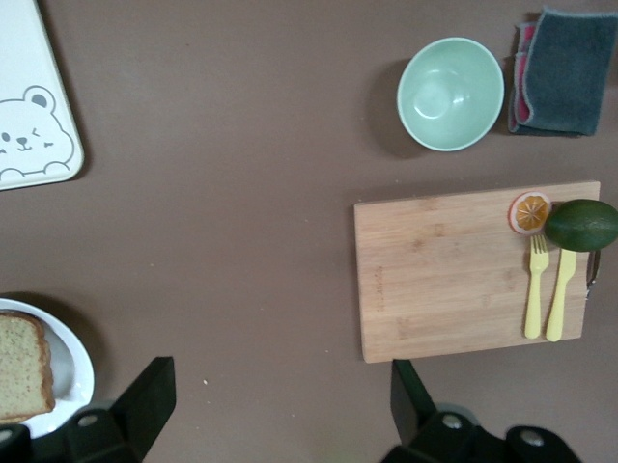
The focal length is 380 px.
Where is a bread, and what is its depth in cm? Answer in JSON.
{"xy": [26, 380], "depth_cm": 47.9}
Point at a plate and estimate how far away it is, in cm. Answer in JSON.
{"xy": [71, 366], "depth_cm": 51.5}
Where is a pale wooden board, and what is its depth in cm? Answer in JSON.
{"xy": [442, 259], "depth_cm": 50.5}
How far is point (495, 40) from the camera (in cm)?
44.7
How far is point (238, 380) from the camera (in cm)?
55.8
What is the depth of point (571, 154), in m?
0.489
